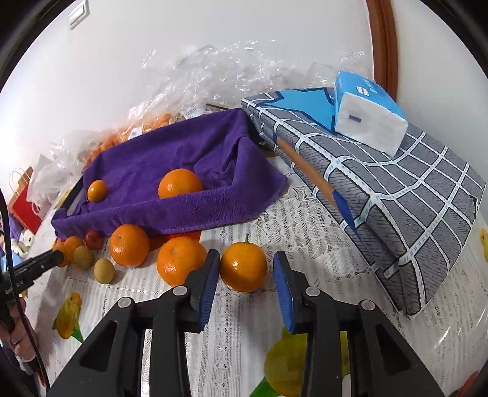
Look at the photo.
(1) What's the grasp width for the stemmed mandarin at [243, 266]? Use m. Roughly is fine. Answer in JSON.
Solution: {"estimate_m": 0.03}
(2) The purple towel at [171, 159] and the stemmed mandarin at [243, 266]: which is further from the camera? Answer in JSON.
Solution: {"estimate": "purple towel"}
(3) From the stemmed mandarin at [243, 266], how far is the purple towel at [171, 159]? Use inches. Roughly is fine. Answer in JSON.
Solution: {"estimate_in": 9}
